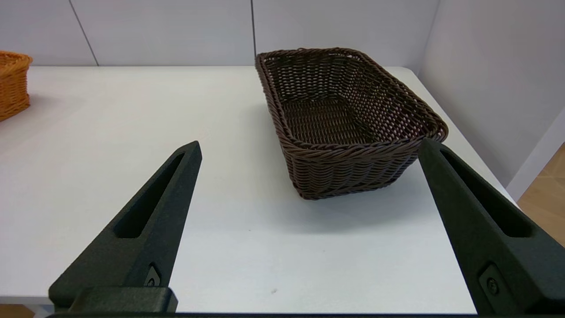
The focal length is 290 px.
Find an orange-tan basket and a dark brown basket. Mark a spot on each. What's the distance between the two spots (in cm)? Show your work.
Orange-tan basket: pixel (13, 84), depth ~ 50.6 cm
Dark brown basket: pixel (344, 119), depth ~ 47.8 cm
Difference in the image plane ~ 58.6 cm
Depth difference = 50.6 - 47.8 = 2.8 cm
Straight-line distance = sqrt(difference in the image plane**2 + depth difference**2) = sqrt(58.6**2 + 2.8**2) = 58.7 cm
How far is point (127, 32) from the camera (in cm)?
63.9
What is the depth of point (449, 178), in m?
0.098
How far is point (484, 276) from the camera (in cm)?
8.0
